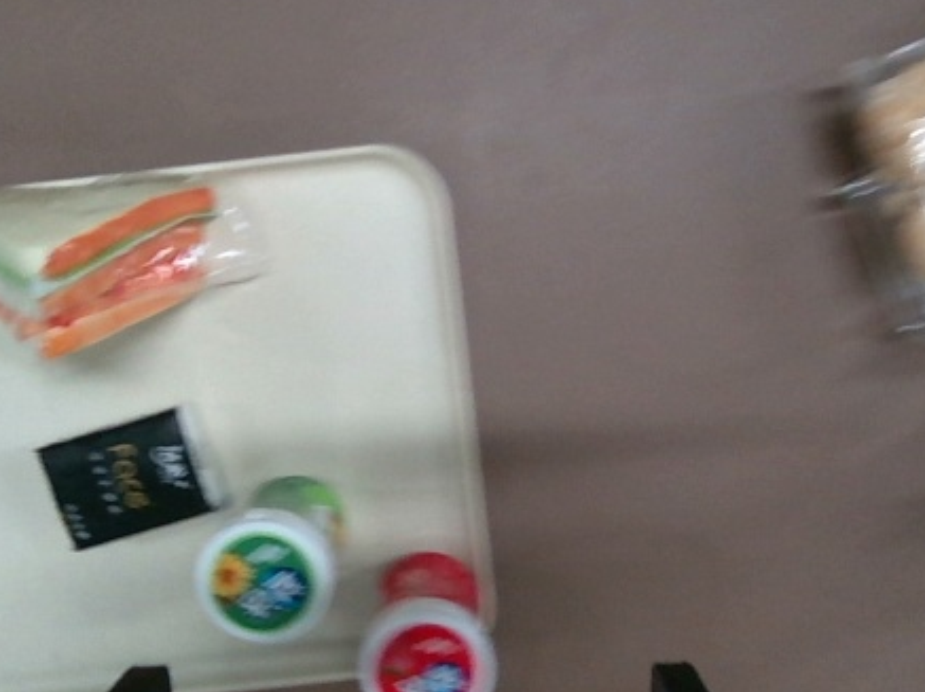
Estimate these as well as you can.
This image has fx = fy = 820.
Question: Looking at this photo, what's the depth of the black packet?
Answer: 38.6 cm.

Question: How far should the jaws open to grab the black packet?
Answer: 6.8 cm.

